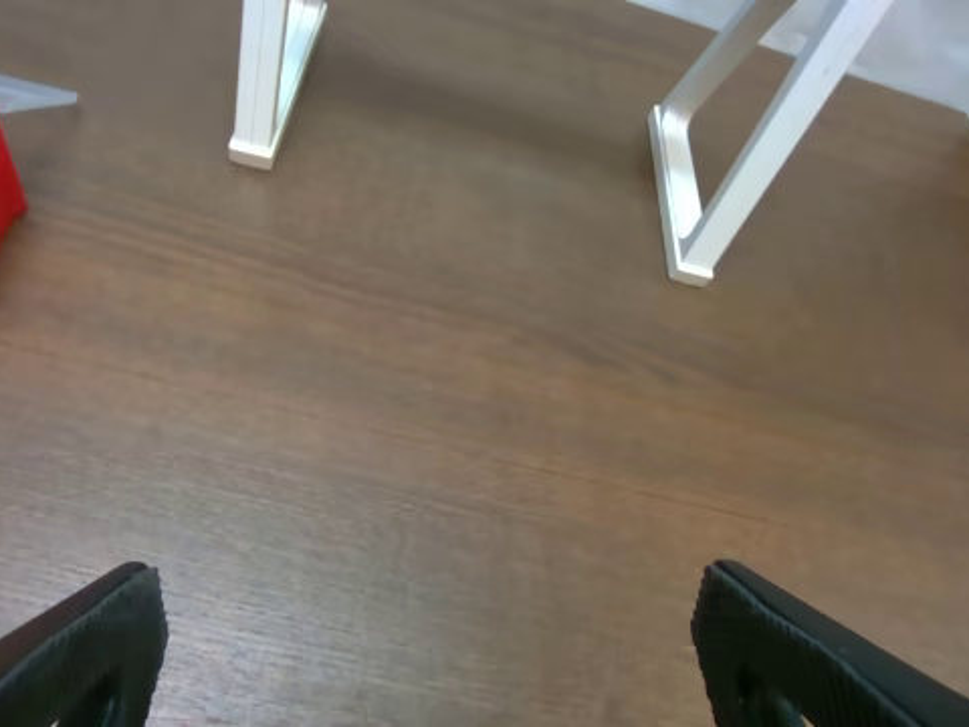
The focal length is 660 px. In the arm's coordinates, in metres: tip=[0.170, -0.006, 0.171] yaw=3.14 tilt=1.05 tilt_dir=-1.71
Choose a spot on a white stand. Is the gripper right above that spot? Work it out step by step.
White stand: at (699, 229)
Spot straight below the gripper: (313, 684)
Error right in the image ≈ 0.205 m
Error up in the image ≈ 0.262 m
Image right, in the arm's axes = (cos(yaw), sin(yaw)) = (cos(3.14), sin(3.14)) = (-1.000, 0.002)
Image up, in the arm's axes = (-sin(yaw), cos(yaw)) = (-0.002, -1.000)
Move = error right * image right + error up * image up = 0.205 * (-1.000, 0.002) + 0.262 * (-0.002, -1.000) = (-0.206, -0.262) m
New position = tip + move = (0.170, -0.006) + (-0.206, -0.262) = (-0.036, -0.268) m
Length of the move = sqrt((-0.206)^2 + (-0.262)^2) = 0.333 m
Lined up (within 0.02 m)? 0.333 >= 0.02, so no
